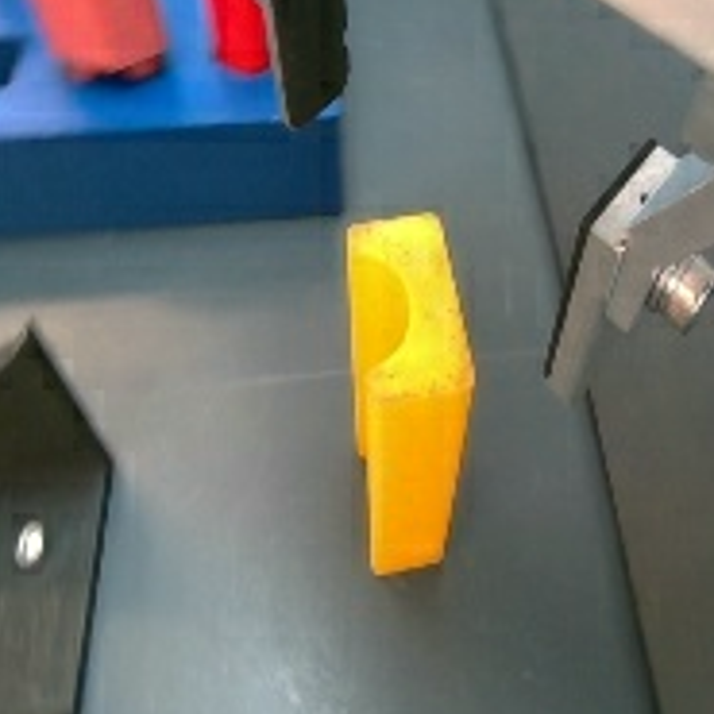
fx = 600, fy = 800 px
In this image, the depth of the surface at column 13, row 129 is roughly two hundred eighty-two millimetres.
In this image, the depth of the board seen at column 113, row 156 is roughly two hundred eighty-nine millimetres.
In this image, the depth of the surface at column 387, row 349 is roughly two hundred millimetres.
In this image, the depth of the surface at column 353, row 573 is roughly two hundred forty-one millimetres.
